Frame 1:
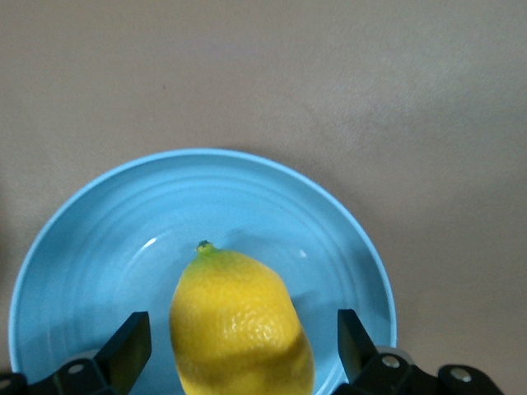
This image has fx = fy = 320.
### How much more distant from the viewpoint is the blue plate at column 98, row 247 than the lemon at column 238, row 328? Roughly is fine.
Estimated 4 cm.

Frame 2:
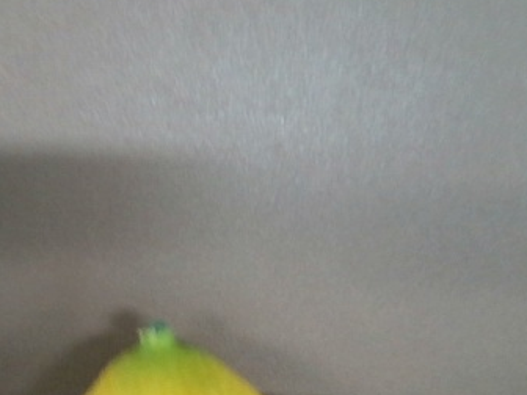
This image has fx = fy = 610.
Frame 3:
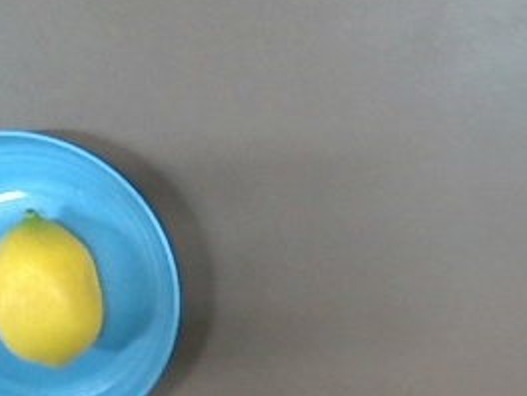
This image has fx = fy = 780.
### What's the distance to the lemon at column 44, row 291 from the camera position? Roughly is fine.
Approximately 44 cm.

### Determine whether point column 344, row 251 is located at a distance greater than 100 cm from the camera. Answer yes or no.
no

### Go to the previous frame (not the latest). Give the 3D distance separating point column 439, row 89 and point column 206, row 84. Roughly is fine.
Around 6 cm, point to point.

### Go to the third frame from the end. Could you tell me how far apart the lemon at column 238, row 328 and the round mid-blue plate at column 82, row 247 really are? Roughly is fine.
I'd say 9 cm.

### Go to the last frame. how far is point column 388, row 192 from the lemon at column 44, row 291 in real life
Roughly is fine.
I get 20 cm.

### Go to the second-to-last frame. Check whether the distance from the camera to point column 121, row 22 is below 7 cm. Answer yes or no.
no

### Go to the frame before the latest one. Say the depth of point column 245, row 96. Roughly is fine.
Depth: 16 cm.

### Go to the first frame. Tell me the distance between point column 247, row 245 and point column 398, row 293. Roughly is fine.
Just about 9 cm.

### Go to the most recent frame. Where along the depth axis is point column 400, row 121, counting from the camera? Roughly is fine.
It's roughly 46 cm from the lens.

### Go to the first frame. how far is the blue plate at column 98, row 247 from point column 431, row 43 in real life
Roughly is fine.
I get 21 cm.

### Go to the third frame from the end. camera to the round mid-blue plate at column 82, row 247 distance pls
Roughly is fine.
Around 16 cm.

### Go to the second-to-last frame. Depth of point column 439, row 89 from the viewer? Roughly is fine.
About 17 cm from the camera.

